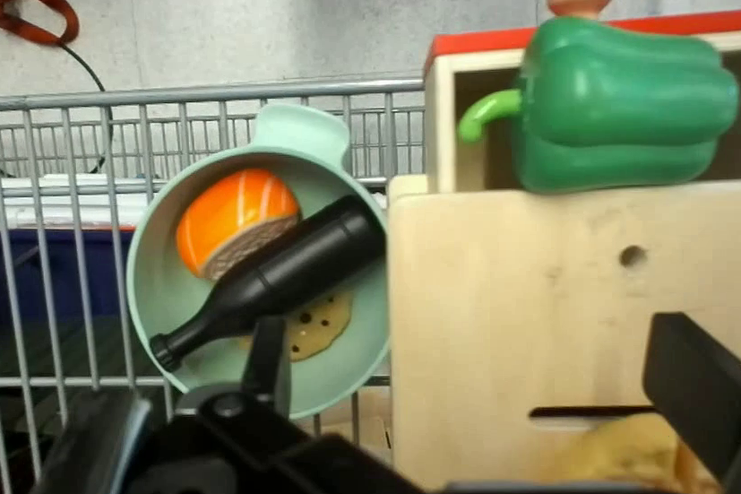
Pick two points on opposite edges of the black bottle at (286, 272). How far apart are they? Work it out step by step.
True size ~ 10.9 cm
Edges: (154, 355), (376, 217)
Apparent size = sqrt((376 - 154)**2 + (355 - 217)**2) = 261 px
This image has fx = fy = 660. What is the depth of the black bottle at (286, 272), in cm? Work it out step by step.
Distance from the camera = focal length * true size / apparent size = 660 * 10.9 / 261 = 27.6 cm
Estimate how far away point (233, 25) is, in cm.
97.9
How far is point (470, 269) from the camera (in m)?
0.207
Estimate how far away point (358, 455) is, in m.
0.094
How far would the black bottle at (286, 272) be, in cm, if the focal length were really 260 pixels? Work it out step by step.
Distance from the camera = focal length * true size / apparent size = 260 * 10.9 / 261 = 10.9 cm
